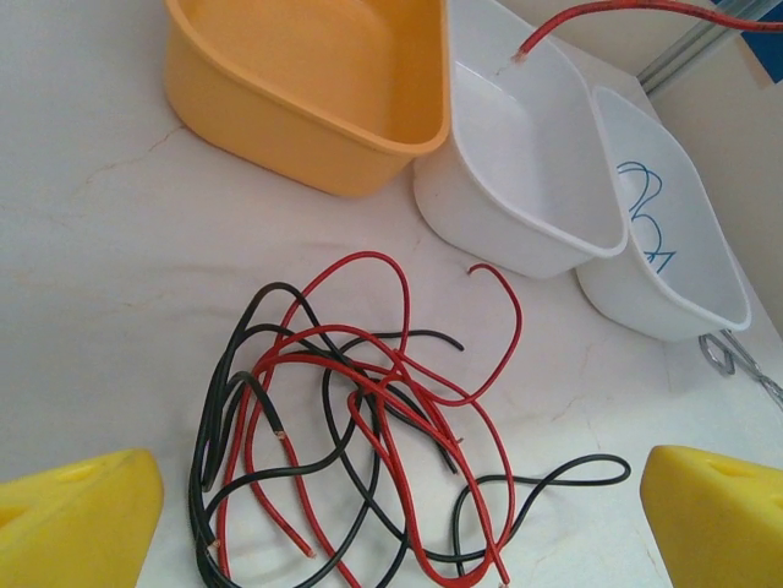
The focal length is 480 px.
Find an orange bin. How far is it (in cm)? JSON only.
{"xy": [324, 92], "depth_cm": 33.6}
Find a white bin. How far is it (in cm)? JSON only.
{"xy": [518, 190], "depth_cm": 41.7}
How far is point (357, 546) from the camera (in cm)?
21.6
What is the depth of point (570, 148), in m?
0.427
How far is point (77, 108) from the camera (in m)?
0.236
